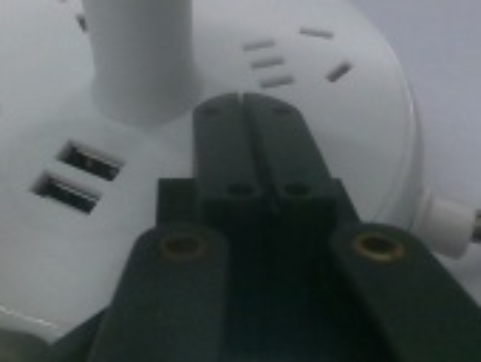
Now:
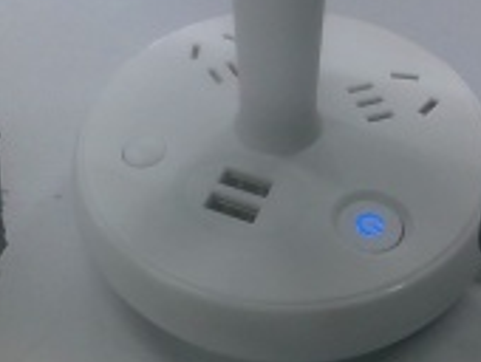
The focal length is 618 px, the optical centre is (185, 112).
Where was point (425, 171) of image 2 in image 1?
[321, 153]
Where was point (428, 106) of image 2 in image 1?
[339, 71]
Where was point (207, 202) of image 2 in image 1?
[37, 184]
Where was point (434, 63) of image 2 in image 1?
[354, 19]
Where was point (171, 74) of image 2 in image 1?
[29, 20]
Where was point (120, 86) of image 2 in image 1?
out of view
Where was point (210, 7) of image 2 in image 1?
out of view
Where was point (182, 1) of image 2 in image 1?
out of view
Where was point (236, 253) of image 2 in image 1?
[57, 254]
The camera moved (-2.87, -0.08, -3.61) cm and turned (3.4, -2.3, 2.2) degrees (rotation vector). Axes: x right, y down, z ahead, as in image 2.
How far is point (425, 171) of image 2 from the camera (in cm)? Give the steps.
Match in image 1: (321, 153)
Lens distortion: small
Corrected for the turn = (321, 153) rotated by (-3.4, 2.3, -2.2) degrees = (350, 185)
Shift in x = 350 − 425 = -75 px
Pixels from centre = 350 − 185 = 165 px
Depth = (focal length × move right − pixels from centre × move ahead) ÷ shift = (618 × (-2.87) − 165 × (-3.61)) ÷ (-75) = (-1773.66 − (-595.65)) ÷ (-75) = -1178.01 ÷ (-75) = 15.7 cm
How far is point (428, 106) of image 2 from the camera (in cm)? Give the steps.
Match in image 1: (339, 71)
Lens distortion: small
Corrected for the turn = (339, 71) rotated by (-3.4, 2.3, -2.2) degrees = (364, 101)
Shift in x = 364 − 428 = -64 px
Pixels from centre = 364 − 185 = 179 px
Depth = (focal length × move right − pixels from centre × move ahead) ÷ shift = (618 × (-2.87) − 179 × (-3.61)) ÷ (-64) = (-1773.66 − (-646.19)) ÷ (-64) = -1127.47 ÷ (-64) = 17.6 cm
